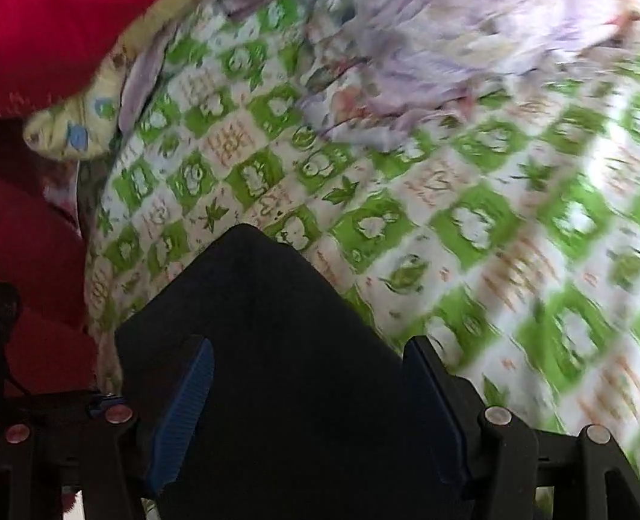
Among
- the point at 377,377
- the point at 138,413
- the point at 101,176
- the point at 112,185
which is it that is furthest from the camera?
the point at 101,176

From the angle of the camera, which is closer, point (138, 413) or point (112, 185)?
point (138, 413)

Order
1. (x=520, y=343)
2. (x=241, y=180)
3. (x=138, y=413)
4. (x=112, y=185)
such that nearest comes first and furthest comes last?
(x=138, y=413)
(x=520, y=343)
(x=241, y=180)
(x=112, y=185)

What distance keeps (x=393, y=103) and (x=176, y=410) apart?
0.742 feet

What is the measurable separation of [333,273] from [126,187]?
22.2cm

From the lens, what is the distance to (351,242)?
0.203 meters

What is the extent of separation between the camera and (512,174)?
7.07 inches

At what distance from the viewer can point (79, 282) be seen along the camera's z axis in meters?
0.325

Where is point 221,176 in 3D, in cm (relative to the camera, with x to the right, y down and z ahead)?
(-7.5, -6.4, 27.1)

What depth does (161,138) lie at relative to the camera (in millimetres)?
283

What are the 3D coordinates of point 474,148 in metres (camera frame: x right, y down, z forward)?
(0.092, -0.065, 0.199)

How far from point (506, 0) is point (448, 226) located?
0.155 metres

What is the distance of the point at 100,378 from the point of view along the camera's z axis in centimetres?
28.6

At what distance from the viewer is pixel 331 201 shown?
0.742 feet

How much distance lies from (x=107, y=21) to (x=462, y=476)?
9.75 inches

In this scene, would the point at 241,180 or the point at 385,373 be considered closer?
the point at 385,373

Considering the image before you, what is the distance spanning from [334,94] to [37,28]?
0.670 ft

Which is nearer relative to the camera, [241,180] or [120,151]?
[241,180]

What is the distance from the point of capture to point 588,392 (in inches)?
4.54

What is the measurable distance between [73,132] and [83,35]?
0.194 meters

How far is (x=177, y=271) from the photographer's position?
27.2 cm

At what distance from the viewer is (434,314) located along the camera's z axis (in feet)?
0.539

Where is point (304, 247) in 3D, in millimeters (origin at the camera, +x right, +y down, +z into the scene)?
(-9, -8, 218)
